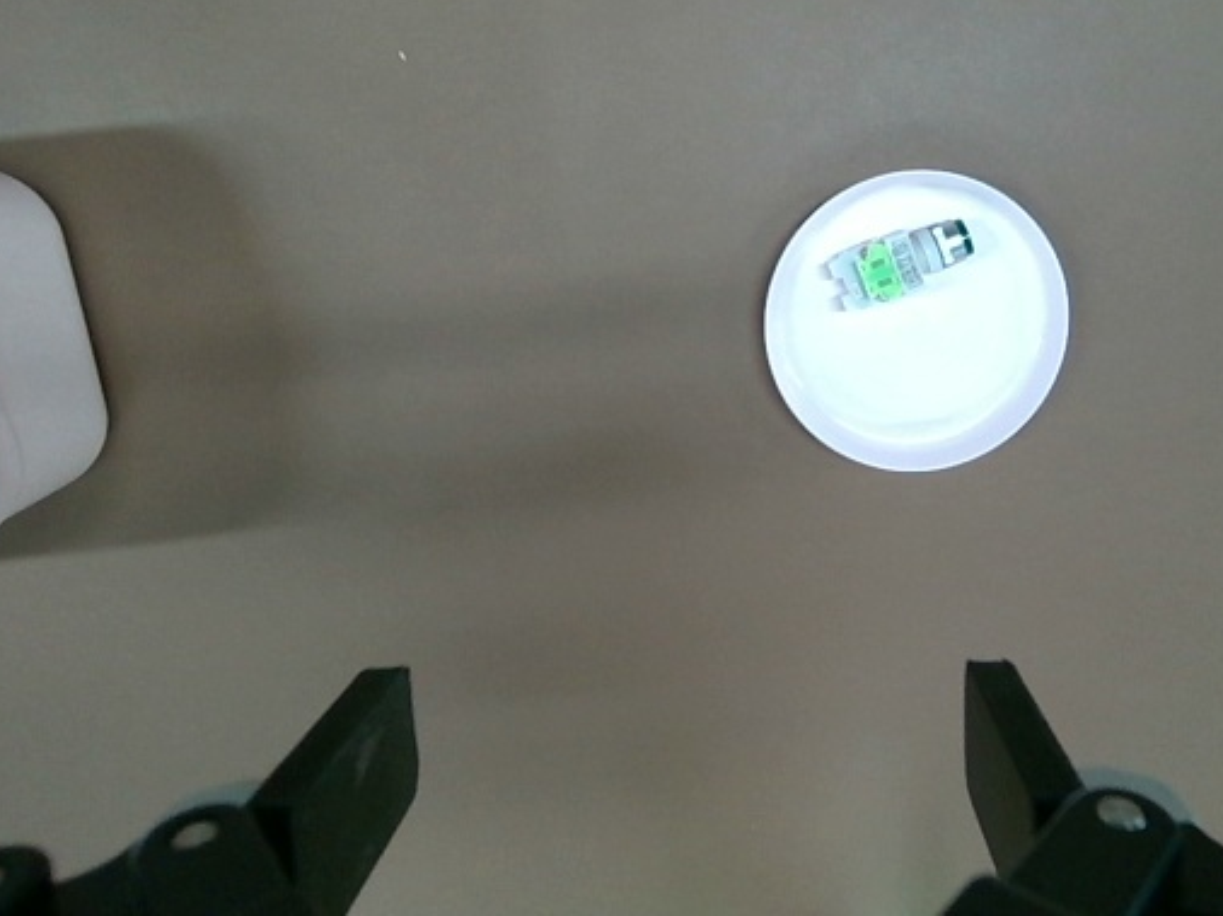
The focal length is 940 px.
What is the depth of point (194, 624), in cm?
61.1
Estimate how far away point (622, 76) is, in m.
0.56
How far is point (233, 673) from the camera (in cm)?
61.7
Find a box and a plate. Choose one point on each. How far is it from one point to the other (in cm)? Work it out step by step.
Box: pixel (27, 358), depth ~ 50.3 cm
Plate: pixel (917, 397), depth ~ 58.9 cm
Difference across the image ~ 49.8 cm
Depth difference = 58.9 - 50.3 = 8.6 cm
Straight-line distance = sqrt(difference across the image**2 + depth difference**2) = sqrt(49.8**2 + 8.6**2) = 50.5 cm
